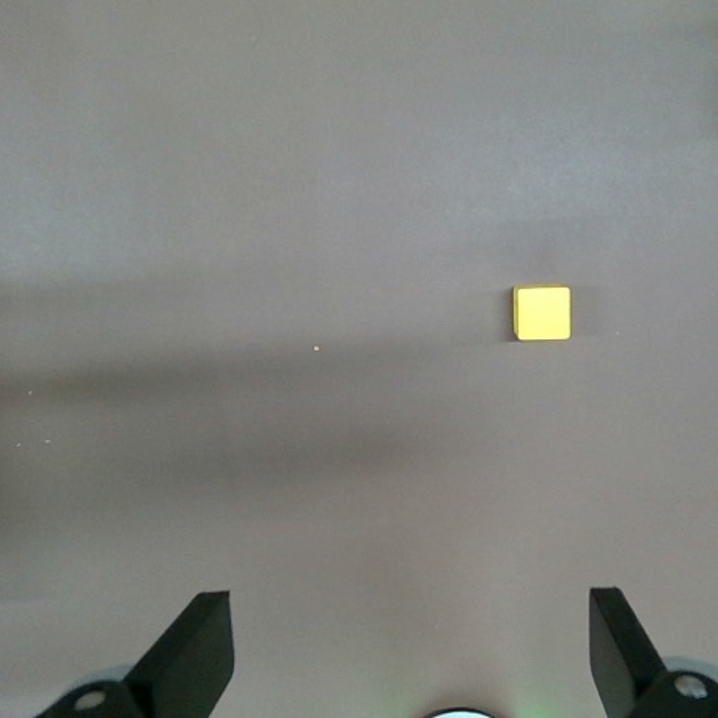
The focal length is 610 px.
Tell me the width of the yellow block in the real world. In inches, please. 2.2 inches
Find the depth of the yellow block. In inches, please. 22.8 inches
